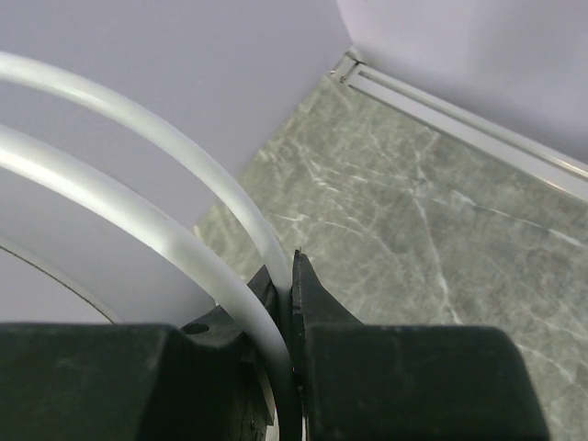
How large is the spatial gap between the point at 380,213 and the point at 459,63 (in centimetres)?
21.4

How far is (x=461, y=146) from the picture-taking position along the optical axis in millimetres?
461

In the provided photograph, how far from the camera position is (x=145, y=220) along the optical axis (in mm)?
64

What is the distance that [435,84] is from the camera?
20.49 inches

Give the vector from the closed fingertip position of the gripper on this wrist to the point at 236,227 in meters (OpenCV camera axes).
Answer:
(-0.093, -0.005, 0.404)

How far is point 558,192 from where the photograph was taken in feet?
1.314

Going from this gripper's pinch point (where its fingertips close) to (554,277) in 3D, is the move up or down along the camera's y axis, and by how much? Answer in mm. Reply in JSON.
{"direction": "down", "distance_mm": 42}

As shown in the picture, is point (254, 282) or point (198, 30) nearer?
point (254, 282)

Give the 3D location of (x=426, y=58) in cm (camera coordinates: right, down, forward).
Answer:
(17.3, -22.0, 49.3)

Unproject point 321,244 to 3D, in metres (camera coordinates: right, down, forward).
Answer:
(0.027, 0.035, 0.490)

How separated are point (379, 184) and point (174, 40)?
30.5cm

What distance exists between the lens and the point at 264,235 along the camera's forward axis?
0.103 metres

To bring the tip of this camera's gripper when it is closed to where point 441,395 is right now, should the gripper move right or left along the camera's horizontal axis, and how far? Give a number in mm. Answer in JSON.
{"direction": "right", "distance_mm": 17}

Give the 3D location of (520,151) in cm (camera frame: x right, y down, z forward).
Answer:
(26.8, -8.3, 43.7)

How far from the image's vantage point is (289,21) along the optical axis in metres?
0.494

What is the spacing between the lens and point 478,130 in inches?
18.37

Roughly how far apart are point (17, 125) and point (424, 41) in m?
0.477

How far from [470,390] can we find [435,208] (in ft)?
1.457

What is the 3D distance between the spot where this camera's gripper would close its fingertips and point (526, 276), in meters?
0.344

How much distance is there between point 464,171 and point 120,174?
0.433m

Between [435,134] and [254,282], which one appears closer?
[254,282]

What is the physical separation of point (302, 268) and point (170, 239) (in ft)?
0.216

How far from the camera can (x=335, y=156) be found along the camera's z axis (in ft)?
1.730

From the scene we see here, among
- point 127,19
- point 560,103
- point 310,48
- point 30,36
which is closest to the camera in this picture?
point 30,36

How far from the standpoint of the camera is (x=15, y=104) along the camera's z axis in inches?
13.51

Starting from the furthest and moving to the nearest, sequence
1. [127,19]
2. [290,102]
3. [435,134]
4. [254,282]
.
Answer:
1. [290,102]
2. [435,134]
3. [127,19]
4. [254,282]
